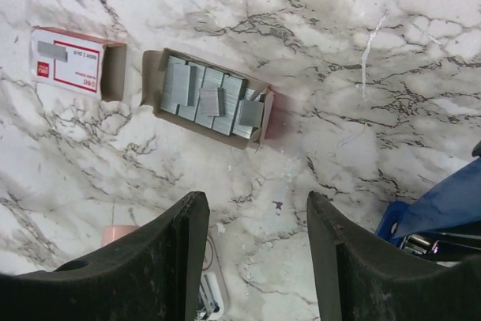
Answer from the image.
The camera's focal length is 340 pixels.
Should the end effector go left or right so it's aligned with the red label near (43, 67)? My answer: left.
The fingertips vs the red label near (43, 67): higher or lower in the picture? In the picture, the fingertips appear lower than the red label near (43, 67).
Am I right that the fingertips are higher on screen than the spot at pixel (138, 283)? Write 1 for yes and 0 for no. 1.
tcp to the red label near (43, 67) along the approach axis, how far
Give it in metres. The red label near (43, 67) is 0.119 metres ahead.
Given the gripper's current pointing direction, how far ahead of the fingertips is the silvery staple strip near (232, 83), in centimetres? That'd be 7.7 centimetres.
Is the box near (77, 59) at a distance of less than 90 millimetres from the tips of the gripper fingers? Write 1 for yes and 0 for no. 0
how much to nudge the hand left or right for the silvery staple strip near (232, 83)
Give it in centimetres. Around 1.5 centimetres to the left.
